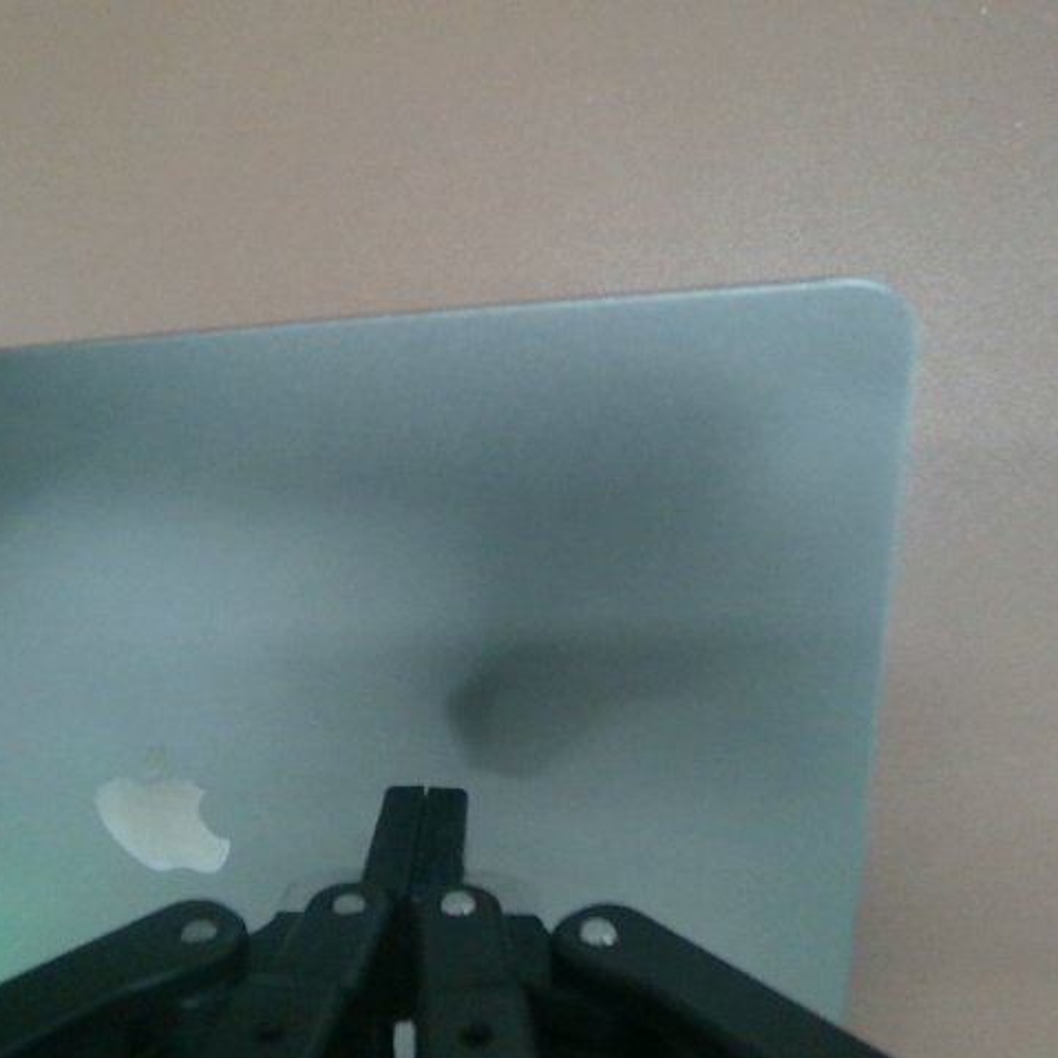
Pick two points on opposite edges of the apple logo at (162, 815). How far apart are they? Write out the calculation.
True span ≈ 2.7 cm
Opposite edges: (160, 869), (164, 781)
Apparent span = √((164 − 160)² + (869 − 781)²) = 88 px
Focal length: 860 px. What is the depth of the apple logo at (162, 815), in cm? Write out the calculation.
Depth = focal length × true span ÷ apparent span = 860 × 2.7 ÷ 88 = 26.4 cm
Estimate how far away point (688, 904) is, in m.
0.220
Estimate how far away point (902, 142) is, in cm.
22.0
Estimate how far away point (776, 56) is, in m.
0.226
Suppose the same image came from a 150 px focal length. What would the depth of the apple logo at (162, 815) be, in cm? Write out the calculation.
Depth = focal length × true span ÷ apparent span = 150 × 2.7 ÷ 88 = 4.6 cm
